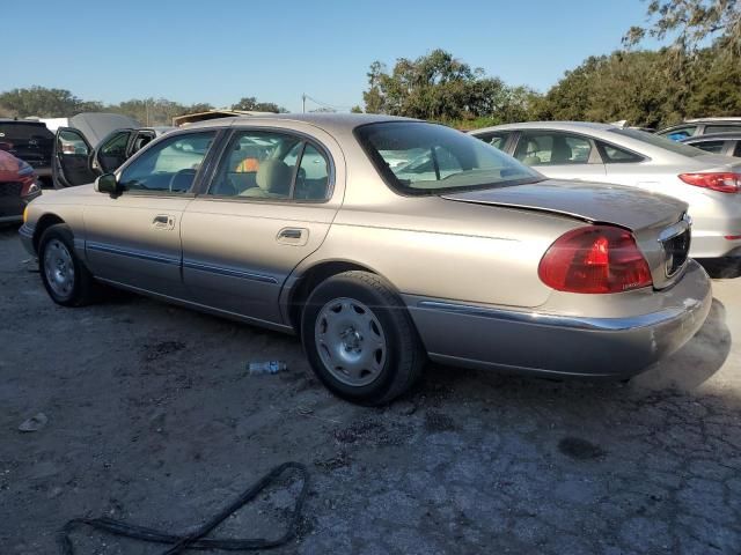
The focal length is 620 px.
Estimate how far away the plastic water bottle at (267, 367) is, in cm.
373.6
